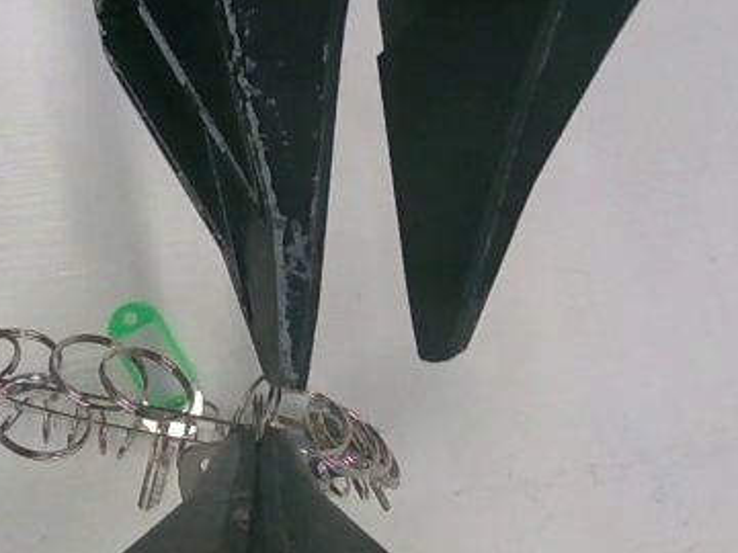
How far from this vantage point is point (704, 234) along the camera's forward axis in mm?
425

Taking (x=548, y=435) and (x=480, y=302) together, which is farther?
(x=548, y=435)

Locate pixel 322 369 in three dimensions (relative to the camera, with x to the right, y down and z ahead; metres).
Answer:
(-0.020, 0.040, 0.338)

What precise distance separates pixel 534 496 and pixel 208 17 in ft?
0.941

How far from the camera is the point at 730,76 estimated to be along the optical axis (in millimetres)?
451

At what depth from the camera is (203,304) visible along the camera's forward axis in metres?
0.326

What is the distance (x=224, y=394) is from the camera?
0.321 m

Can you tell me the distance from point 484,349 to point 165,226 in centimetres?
15.2

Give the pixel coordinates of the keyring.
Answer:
(37, 384)

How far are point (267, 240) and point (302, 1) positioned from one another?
39 millimetres

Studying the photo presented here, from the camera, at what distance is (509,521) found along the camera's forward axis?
14.01 inches

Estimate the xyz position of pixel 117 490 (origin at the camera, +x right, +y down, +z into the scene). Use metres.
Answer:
(-0.098, 0.084, 0.298)

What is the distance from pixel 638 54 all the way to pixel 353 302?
0.667 ft

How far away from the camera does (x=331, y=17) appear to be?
11.0cm

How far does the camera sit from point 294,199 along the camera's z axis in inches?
4.92

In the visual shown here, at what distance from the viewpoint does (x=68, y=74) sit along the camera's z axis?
326mm

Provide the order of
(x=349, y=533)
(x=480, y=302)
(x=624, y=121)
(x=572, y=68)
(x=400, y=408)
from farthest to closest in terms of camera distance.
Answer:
(x=624, y=121), (x=400, y=408), (x=480, y=302), (x=572, y=68), (x=349, y=533)

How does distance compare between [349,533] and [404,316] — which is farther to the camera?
[404,316]
